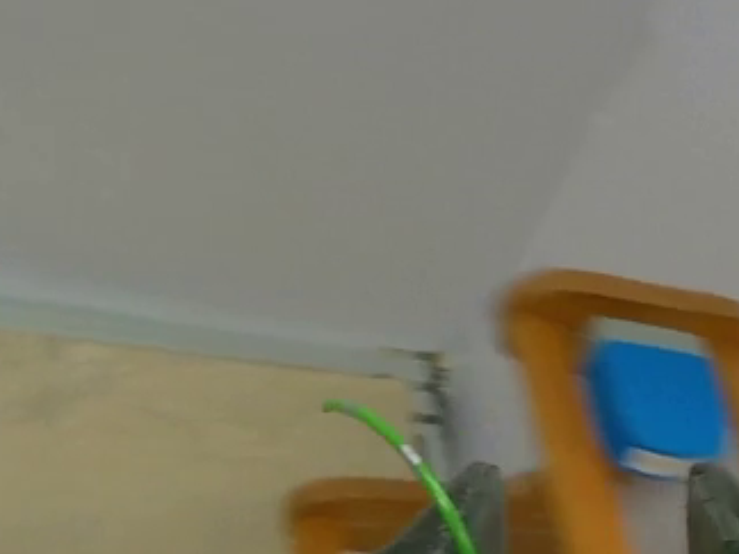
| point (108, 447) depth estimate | 60.7 cm |
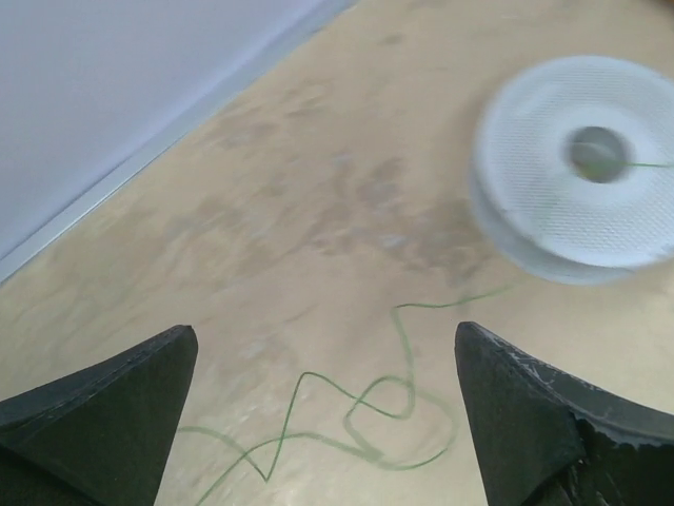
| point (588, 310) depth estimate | 40.4 cm |
